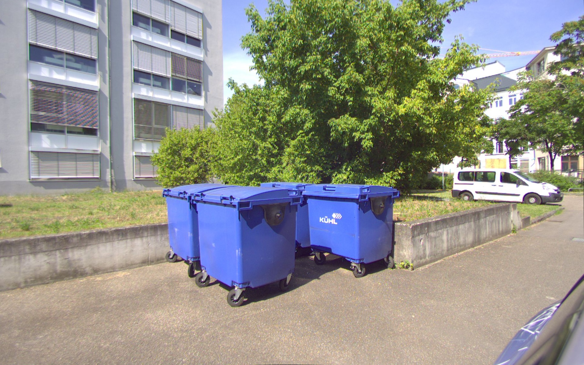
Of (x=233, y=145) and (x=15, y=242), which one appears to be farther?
(x=233, y=145)

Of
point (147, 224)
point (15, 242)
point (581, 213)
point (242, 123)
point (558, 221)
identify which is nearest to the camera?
point (15, 242)

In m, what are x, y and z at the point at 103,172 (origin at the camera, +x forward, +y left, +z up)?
(15.61, 9.56, 0.34)

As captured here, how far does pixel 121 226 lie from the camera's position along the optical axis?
16.0 feet

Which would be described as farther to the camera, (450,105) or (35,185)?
(35,185)

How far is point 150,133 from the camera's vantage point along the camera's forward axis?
17.3 metres

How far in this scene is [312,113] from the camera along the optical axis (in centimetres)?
824

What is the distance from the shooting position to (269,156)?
10190mm

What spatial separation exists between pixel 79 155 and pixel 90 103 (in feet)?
8.45

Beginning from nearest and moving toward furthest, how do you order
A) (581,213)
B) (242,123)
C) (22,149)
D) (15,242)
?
1. (15,242)
2. (242,123)
3. (581,213)
4. (22,149)

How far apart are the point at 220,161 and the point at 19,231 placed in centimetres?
728

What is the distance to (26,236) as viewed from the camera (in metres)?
4.60

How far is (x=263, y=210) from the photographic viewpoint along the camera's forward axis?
3554mm

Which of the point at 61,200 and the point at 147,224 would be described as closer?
the point at 147,224

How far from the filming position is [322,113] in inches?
335

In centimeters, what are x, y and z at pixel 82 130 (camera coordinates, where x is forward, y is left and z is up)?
(1523, 1038, 238)

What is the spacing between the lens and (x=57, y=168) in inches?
559

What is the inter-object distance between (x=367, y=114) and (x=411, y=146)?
74.0 inches

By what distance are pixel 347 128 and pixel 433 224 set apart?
345cm

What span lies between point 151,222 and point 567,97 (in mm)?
40027

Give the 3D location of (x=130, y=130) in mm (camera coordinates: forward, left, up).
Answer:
(16579, 8687, 2559)

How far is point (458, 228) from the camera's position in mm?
5831

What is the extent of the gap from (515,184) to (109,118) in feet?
69.4
